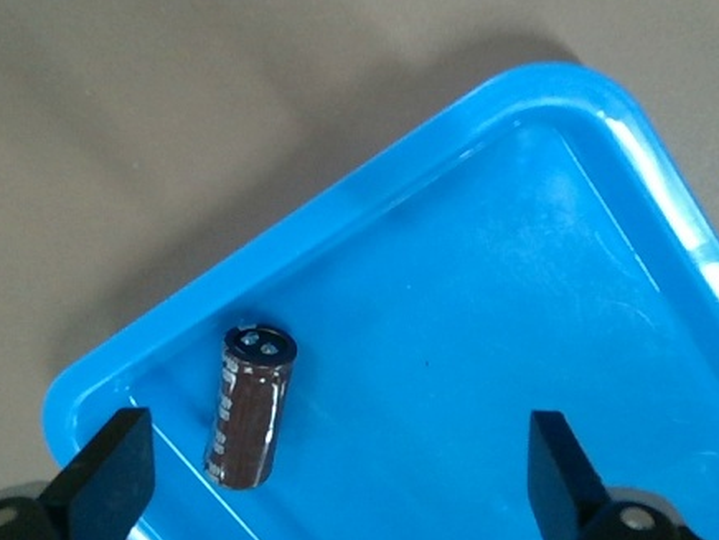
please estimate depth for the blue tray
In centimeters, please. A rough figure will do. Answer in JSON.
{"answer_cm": 25}
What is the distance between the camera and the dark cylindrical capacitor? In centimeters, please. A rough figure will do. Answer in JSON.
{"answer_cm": 25}
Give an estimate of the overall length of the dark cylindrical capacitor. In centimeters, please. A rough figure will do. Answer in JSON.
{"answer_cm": 7}
